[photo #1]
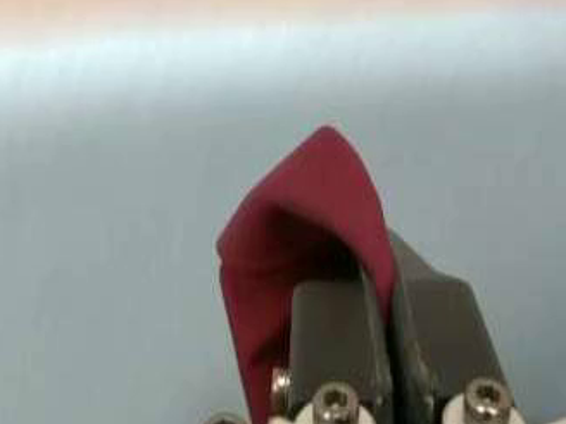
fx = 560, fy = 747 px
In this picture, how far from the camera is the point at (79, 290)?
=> 464 mm
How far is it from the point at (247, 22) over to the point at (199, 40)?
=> 52 mm
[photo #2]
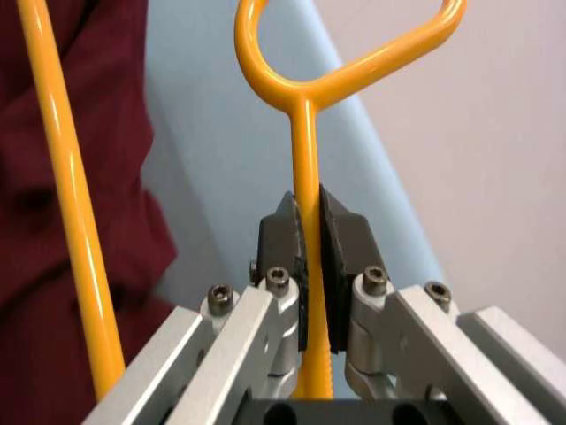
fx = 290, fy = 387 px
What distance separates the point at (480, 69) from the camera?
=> 582 mm
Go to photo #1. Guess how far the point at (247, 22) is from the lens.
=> 529 mm
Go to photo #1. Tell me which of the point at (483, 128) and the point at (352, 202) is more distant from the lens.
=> the point at (483, 128)
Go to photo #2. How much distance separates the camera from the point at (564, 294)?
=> 542 mm
